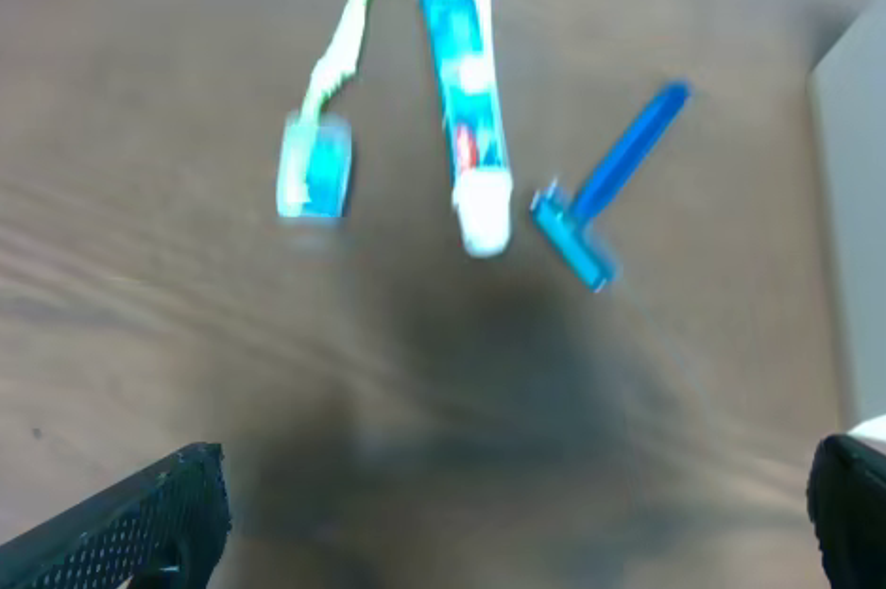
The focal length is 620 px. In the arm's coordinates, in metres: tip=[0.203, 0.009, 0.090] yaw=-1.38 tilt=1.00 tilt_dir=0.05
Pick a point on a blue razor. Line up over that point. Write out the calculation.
Blue razor: pixel (563, 216)
Where the gripper would land: (423, 536)
Gap right in the picture ~ 0.045 m
Gap up in the picture ~ 0.116 m
Picture right, in the arm's axes = (cos(yaw), sin(yaw)) = (cos(-1.38), sin(-1.38)) = (0.190, -0.982)
Picture up, in the arm's axes = (-sin(yaw), cos(yaw)) = (0.982, 0.190)
Move = gap right * picture right + gap up * picture up = 0.045 * (0.190, -0.982) + 0.116 * (0.982, 0.190) = (0.122, -0.022) m
Goal = tip + move = (0.203, 0.009) + (0.122, -0.022) = (0.325, -0.013) m
Distance to move = sqrt(0.122**2 + (-0.022)**2) = 0.124 m
Already lined up (within 0.02 m)? 0.124 >= 0.02, so no
